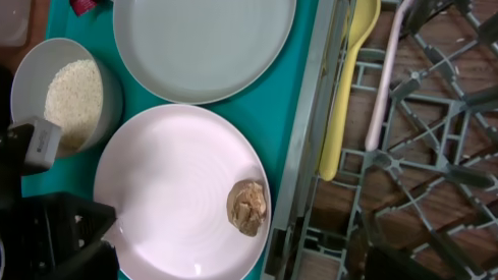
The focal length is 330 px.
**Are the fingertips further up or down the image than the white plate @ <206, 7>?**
down

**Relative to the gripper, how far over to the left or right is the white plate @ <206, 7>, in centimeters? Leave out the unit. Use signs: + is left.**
3.6

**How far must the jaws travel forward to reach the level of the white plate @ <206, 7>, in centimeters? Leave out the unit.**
27.5

